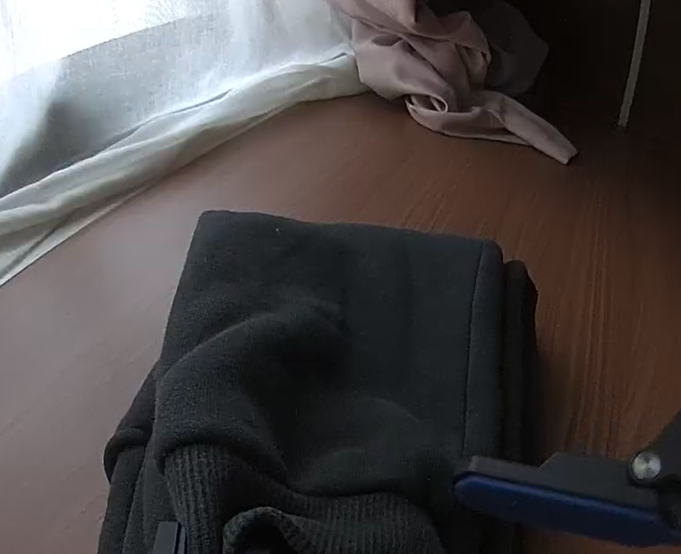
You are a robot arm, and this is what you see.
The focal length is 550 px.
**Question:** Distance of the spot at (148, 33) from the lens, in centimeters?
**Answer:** 45.7

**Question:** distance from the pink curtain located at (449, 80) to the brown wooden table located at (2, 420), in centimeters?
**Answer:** 56.6

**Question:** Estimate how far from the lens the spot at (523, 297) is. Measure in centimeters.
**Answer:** 27.4

